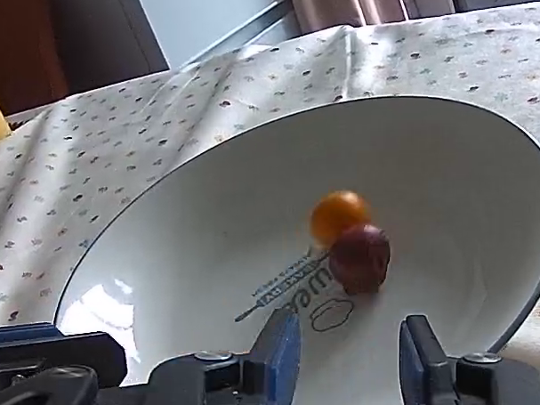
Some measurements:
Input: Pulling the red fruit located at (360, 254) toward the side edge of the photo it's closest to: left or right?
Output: right
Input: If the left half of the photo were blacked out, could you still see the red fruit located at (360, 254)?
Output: yes
